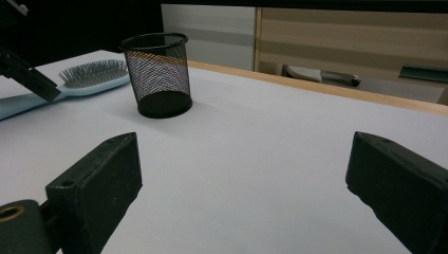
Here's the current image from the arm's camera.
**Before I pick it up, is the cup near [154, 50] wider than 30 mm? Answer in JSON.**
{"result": true}

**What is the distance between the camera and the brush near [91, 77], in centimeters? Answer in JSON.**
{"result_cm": 40.3}

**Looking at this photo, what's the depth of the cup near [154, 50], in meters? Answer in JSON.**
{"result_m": 0.270}

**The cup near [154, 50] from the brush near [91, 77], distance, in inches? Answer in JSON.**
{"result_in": 8.0}

